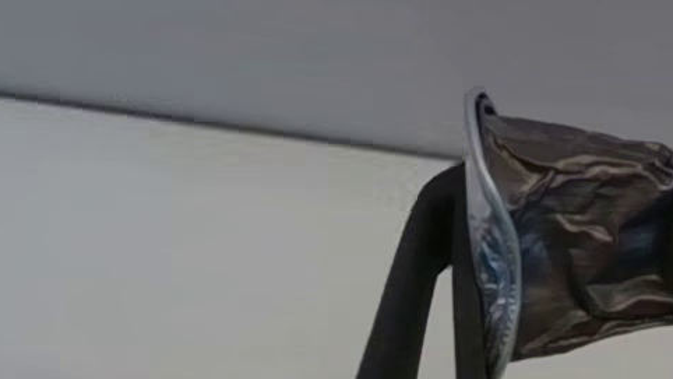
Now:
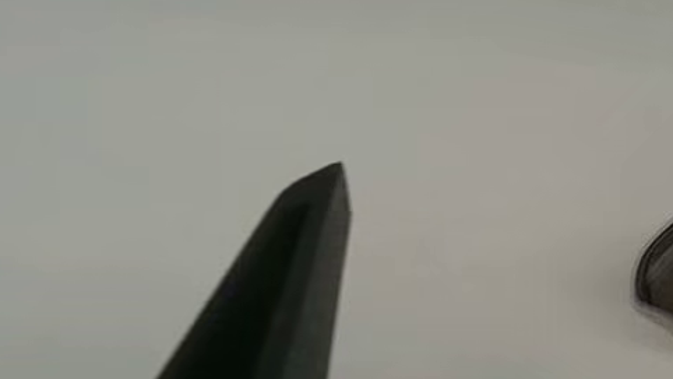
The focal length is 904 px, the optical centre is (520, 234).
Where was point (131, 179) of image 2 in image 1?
[108, 293]
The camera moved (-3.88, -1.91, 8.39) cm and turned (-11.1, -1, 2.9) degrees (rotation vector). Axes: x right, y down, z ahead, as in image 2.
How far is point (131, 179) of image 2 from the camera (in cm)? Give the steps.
In image 1: (108, 293)
Lens distortion: small
Without the rotation = (108, 293) rotated by (11.1, 1, -2.9) degrees = (124, 138)
Parallax in y = 138 - 179 = -41 px
Pixels from centre = 138 - 234 = -96 px
Depth = (focal length * move down - pixels from centre * move ahead) / parallax = (904 * (-1.91) - (-96) * 8.39) / (-41) = (-1726.64 - (-805.44)) / (-41) = -921.2 / (-41) = 22.5 cm
